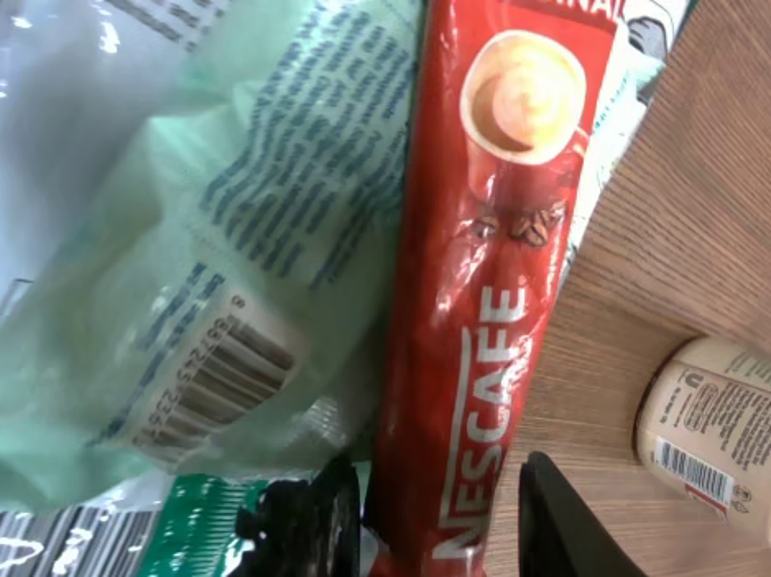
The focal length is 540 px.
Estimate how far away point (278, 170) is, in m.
0.08
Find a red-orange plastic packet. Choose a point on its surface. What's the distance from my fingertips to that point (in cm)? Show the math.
Where the fingertips would meet: at (438, 486), depth: about 9.5 cm
Red-orange plastic packet: at (517, 51), depth: about 7.4 cm
Ahead = object depth - fingertip depth = 7.4 - 9.5 = -2.1 cm
Right of the fingertips: about 1.1 cm
Down from the fingertips: about -6.8 cm
Distance = sqrt(ahead^2 + right^2 + down^2) = sqrt((-2.1)^2 + 1.1^2 + (-6.8)^2) = 7.2 cm
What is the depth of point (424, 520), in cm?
8.6
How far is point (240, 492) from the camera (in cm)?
10.8
